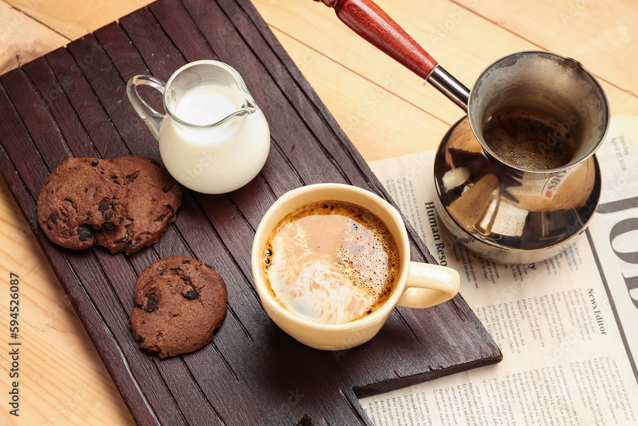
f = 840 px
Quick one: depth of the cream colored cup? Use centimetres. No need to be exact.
About 44 cm
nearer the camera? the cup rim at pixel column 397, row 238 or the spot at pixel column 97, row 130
The cup rim at pixel column 397, row 238
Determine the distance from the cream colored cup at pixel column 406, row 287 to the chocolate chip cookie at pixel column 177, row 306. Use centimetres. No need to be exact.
About 14 cm
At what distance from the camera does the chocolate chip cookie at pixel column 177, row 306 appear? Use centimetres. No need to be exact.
About 48 cm
